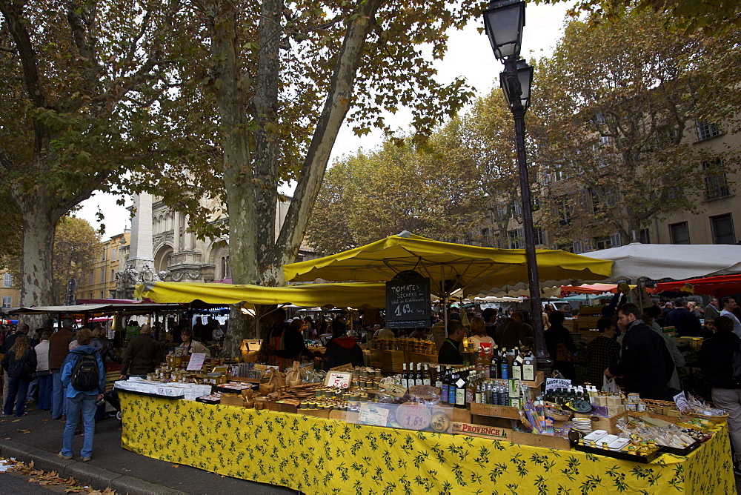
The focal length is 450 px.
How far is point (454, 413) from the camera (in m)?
3.941
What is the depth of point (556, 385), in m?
4.359
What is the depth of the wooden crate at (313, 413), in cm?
461.7
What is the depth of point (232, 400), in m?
5.355
